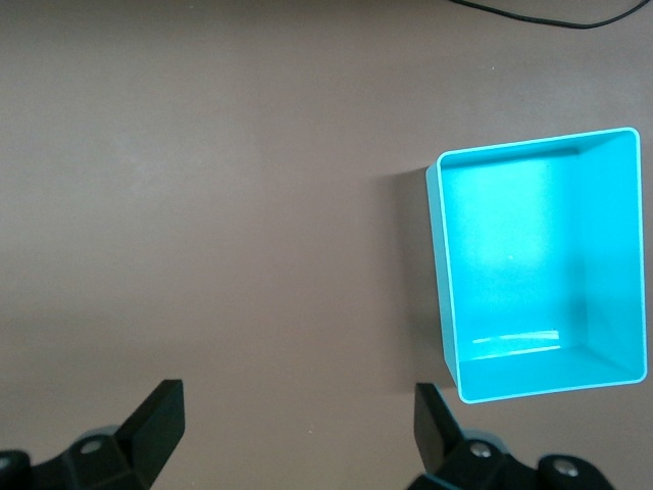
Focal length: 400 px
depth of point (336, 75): 21.9 inches
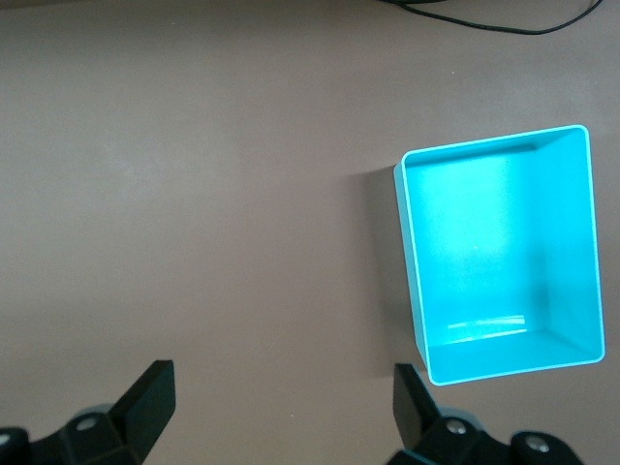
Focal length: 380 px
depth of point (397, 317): 23.9 inches
